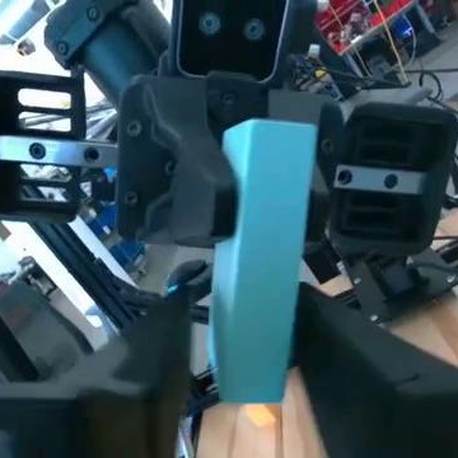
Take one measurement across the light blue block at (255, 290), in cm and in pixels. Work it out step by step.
True span: about 6.1 cm
Opposite edges: (246, 402), (271, 120)
Span in the image = sqrt((271 - 246)^2 + (402 - 120)^2) = 283 px
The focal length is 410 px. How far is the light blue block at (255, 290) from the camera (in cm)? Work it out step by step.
Depth = focal length * true span / span in the image = 410 * 6.1 / 283 = 8.8 cm
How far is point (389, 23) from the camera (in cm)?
616.5
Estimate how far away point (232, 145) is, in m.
0.096
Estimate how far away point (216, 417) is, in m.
0.627
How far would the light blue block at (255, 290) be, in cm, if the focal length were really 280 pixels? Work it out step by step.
Depth = focal length * true span / span in the image = 280 * 6.1 / 283 = 6.0 cm
